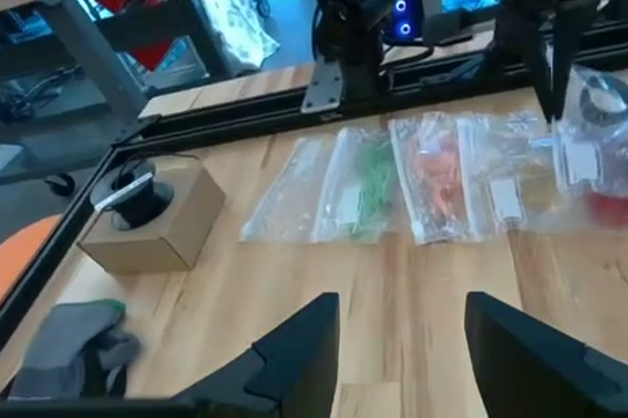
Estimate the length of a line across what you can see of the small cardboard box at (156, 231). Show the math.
True span ≈ 14.2 cm
Opposite edges: (108, 271), (216, 184)
Span in the image = sqrt((216 - 108)^2 + (271 - 184)^2) = 139 px
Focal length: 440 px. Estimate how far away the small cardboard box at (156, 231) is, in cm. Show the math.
Distance = focal length * true span / span in the image = 440 * 14.2 / 139 = 44.9 cm
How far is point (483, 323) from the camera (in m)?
0.092
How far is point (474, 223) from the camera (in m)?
0.355
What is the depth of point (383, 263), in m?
0.384
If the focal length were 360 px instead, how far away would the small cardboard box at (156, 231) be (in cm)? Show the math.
Distance = focal length * true span / span in the image = 360 * 14.2 / 139 = 36.8 cm
